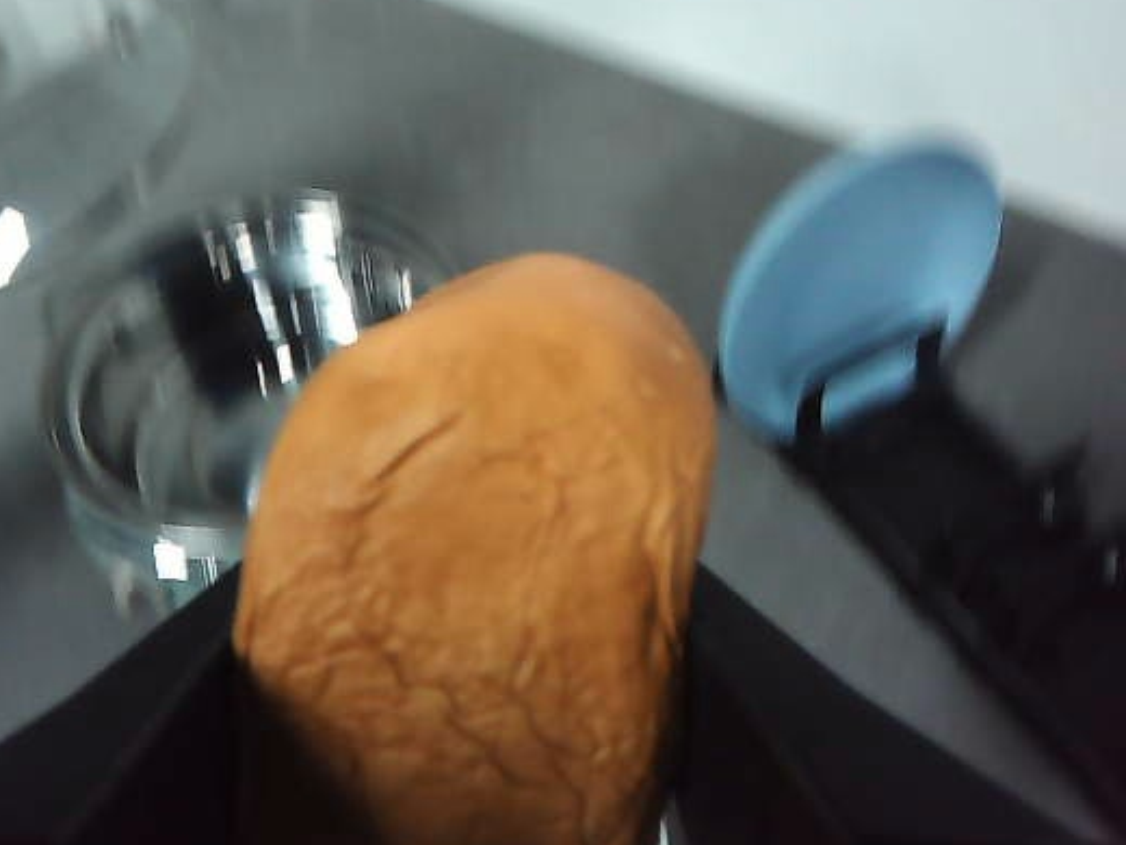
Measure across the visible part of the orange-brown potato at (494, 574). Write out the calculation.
True span ≈ 4.2 cm
Endpoints: (247, 535), (687, 605)
Apparent span = sqrt((687 - 247)^2 + (605 - 535)^2) = 446 px
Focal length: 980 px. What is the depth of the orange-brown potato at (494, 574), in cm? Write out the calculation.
Distance = focal length * true span / apparent span = 980 * 4.2 / 446 = 9.2 cm
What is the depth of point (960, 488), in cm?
59.8
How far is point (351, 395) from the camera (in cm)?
8.9
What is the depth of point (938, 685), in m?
0.538
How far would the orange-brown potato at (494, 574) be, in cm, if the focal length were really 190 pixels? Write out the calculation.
Distance = focal length * true span / apparent span = 190 * 4.2 / 446 = 1.8 cm
